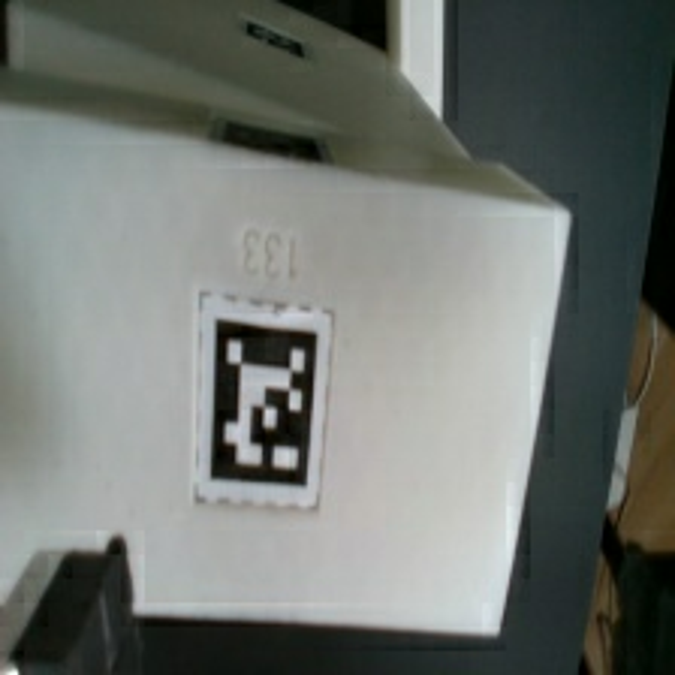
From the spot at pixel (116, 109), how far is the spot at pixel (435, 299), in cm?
6.3 cm
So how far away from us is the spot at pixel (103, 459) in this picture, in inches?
3.6 in
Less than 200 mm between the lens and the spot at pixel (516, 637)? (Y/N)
N
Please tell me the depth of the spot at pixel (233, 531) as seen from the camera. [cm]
9.9 cm
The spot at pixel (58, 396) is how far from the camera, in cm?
8.7 cm
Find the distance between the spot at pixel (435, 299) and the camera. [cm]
9.5 cm
